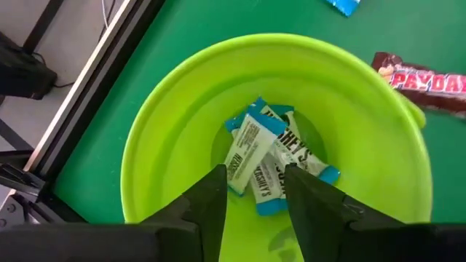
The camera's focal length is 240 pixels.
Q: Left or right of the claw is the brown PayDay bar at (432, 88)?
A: right
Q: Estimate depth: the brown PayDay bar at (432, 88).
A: Roughly 18.3 centimeters.
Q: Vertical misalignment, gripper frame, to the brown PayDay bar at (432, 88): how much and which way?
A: Around 2.6 centimeters up, I think.
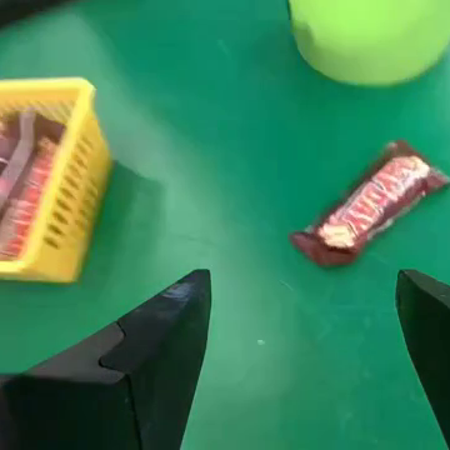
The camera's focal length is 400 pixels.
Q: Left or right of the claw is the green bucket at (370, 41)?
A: right
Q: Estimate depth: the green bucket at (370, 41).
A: Roughly 24.6 centimeters.
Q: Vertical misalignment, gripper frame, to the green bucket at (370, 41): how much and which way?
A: Around 7.4 centimeters up, I think.
